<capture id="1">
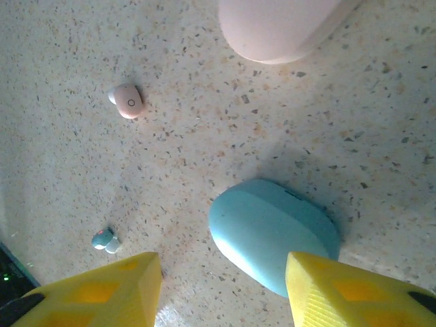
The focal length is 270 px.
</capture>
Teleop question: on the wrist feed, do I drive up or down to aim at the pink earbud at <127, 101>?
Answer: up
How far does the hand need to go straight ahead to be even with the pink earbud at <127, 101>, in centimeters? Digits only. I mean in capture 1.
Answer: 9.2
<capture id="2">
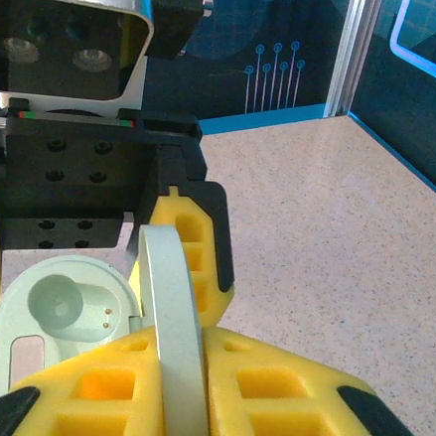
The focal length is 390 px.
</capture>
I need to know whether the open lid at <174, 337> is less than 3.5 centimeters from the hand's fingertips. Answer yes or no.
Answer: yes
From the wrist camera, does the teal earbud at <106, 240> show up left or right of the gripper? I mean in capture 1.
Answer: left
